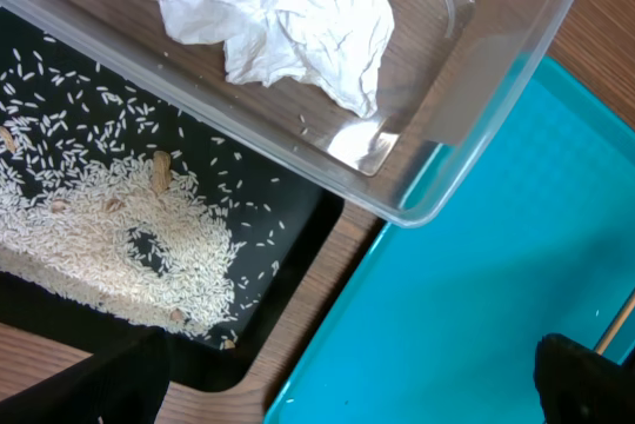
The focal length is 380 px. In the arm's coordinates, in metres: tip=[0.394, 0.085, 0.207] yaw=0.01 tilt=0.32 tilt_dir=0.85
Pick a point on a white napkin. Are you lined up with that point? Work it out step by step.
White napkin: at (308, 40)
Spot straight below the gripper: (294, 198)
Error right in the image ≈ 0.011 m
Error up in the image ≈ 0.113 m
Image right, in the arm's axes = (cos(yaw), sin(yaw)) = (cos(0.01), sin(0.01)) = (1.000, 0.010)
Image up, in the arm's axes = (-sin(yaw), cos(yaw)) = (-0.010, 1.000)
Move = error right × image right + error up × image up = 0.011 × (1.000, 0.010) + 0.113 × (-0.010, 1.000) = (0.010, 0.113) m
Goal = tip + move = (0.394, 0.085) + (0.010, 0.113) = (0.404, 0.198) m
Length of the move = √(0.010² + 0.113²) = 0.113 m
Lined up (within 0.02 m)? 0.113 ≥ 0.02, so no
